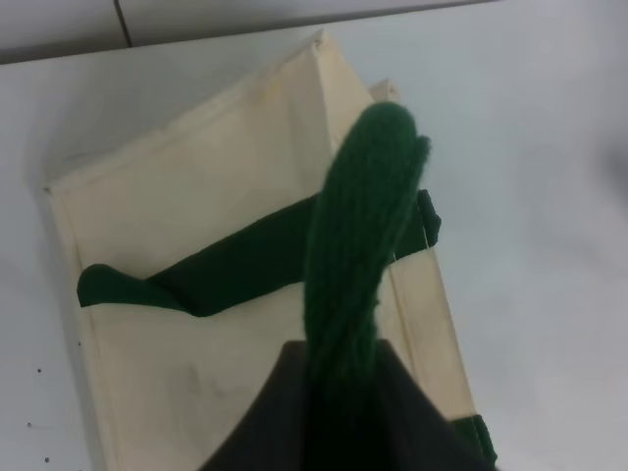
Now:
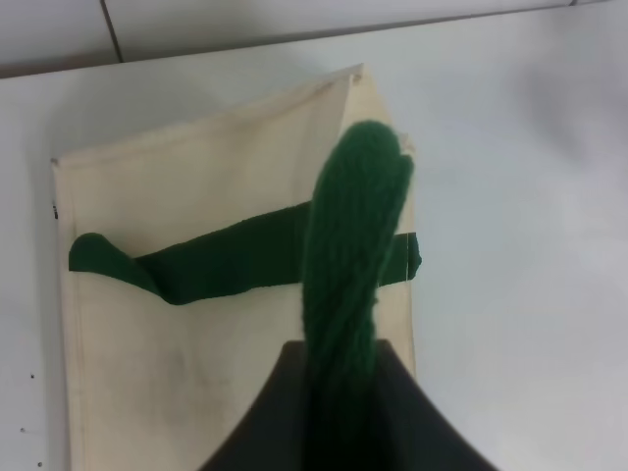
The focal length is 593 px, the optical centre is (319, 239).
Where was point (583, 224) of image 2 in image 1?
[607, 218]
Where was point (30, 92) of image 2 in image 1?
[37, 77]
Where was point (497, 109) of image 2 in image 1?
[520, 97]
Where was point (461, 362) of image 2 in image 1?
[479, 360]
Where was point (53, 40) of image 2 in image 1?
[60, 23]
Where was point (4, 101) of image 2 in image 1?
[10, 86]
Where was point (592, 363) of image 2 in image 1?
[613, 362]
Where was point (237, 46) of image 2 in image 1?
[250, 30]
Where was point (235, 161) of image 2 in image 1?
[248, 151]
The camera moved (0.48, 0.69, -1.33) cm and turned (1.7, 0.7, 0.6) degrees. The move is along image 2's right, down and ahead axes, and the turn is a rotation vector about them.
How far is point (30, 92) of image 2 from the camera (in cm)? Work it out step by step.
Match in image 1: (37, 77)
Lens distortion: small
With the camera's turn undone = (37, 77) rotated by (-1.7, -0.7, -0.6) degrees = (29, 98)
Shift in y = 98 - 92 = 6 px, too small to triangulate
Depth by eye ≈ 42.7 cm
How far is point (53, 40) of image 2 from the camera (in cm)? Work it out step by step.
Match in image 1: (60, 23)
Lens distortion: small
With the camera's turn undone = (60, 23) rotated by (-1.7, -0.7, -0.6) degrees = (52, 44)
Shift in y = 44 - 40 = 4 px, too small to triangulate
Depth by eye ≈ 44.0 cm
